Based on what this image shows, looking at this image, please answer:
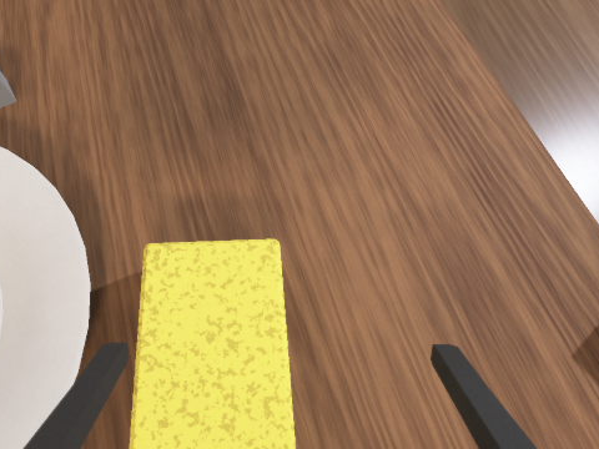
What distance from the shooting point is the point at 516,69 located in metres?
0.266

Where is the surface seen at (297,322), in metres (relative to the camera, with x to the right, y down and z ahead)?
(-0.001, 0.045, 0.179)

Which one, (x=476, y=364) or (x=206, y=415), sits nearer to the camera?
(x=206, y=415)

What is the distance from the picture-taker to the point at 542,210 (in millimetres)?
222

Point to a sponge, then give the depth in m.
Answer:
(212, 348), 0.145 m

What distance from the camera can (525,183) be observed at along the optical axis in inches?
8.96

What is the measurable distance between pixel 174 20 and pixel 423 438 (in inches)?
10.62

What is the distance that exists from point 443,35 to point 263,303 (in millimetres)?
224

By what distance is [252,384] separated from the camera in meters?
0.142

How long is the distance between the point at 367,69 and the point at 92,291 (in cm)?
20.2

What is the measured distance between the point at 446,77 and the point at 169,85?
0.171 m

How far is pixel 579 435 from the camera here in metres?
0.176

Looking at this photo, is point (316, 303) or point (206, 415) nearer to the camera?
point (206, 415)

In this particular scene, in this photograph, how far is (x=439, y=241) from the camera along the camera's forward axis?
8.11 inches

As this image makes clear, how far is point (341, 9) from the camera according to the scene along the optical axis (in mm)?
271

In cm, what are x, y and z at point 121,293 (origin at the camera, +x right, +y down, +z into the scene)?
(-8.2, 3.2, 17.4)

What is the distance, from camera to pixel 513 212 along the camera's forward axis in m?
0.219
